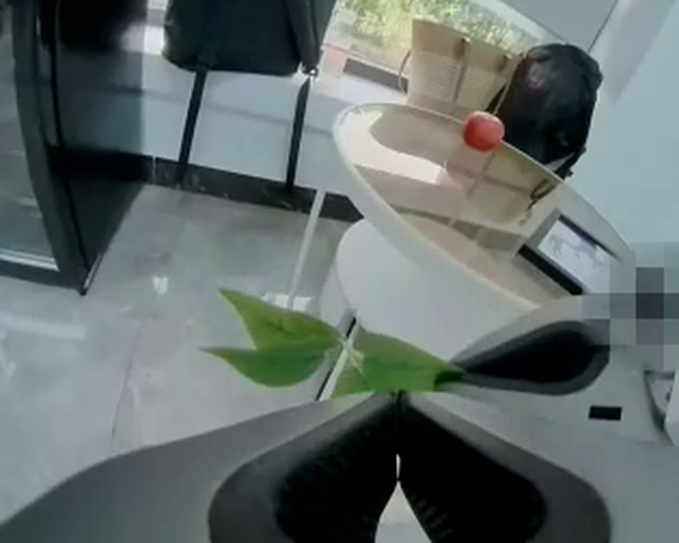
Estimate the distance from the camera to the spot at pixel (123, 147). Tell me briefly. Looks like 74.1 centimeters.
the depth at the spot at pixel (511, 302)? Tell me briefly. It's about 28.8 centimeters away.
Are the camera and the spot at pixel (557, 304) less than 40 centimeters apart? yes
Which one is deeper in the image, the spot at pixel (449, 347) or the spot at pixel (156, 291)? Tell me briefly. The spot at pixel (156, 291), it's more distant.
